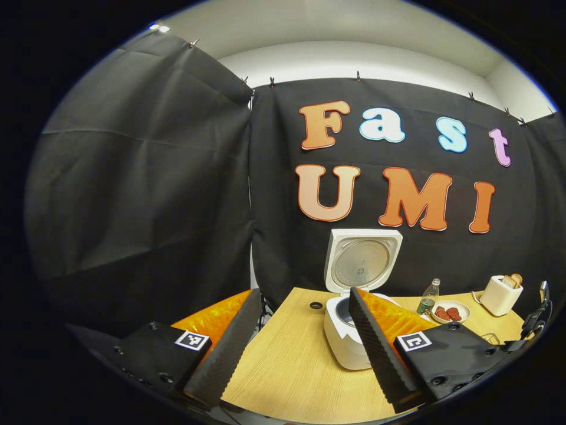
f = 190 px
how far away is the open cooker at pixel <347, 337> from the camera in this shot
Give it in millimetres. It's roughly 315 mm from the lens.
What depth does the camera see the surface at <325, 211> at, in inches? I'd estimate 36.4 in.
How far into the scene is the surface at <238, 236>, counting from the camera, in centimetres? It's about 99.9 cm away.
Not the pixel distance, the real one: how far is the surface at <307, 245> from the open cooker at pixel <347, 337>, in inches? Roughly 27.3 in.
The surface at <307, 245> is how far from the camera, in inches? It's about 39.3 in away.
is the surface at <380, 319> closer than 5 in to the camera Yes
